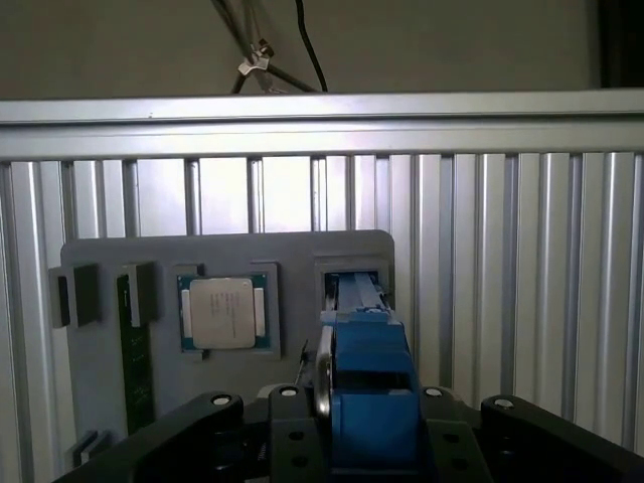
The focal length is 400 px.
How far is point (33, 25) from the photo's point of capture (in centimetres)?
104.9

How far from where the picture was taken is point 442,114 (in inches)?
9.55

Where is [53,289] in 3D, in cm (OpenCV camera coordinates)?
(-15.3, 2.6, 22.1)

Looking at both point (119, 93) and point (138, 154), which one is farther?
point (119, 93)

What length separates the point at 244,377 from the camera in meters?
0.247

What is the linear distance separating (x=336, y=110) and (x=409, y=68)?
2.979 ft

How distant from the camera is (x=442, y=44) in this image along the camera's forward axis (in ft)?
3.392

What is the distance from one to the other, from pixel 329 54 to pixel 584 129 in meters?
0.912

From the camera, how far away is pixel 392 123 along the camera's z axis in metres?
0.245

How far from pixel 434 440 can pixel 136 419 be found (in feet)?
0.686

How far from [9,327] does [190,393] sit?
5.00 inches

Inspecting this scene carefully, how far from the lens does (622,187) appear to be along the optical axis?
0.245m

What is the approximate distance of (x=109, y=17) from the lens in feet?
3.429

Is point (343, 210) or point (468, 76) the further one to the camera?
point (468, 76)

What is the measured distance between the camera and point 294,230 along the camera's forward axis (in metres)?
0.247

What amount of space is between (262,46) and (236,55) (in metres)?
0.395

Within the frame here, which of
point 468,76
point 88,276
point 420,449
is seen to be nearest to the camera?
point 420,449

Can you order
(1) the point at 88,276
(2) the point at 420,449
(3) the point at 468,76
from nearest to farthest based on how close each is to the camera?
(2) the point at 420,449
(1) the point at 88,276
(3) the point at 468,76

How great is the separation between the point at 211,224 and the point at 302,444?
0.619 ft

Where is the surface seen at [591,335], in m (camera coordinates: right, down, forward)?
(0.172, 0.059, 0.251)

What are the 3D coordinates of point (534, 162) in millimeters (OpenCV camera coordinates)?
(132, -51, 245)

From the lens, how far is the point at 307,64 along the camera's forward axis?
3.344ft

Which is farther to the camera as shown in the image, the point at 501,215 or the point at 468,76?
the point at 468,76
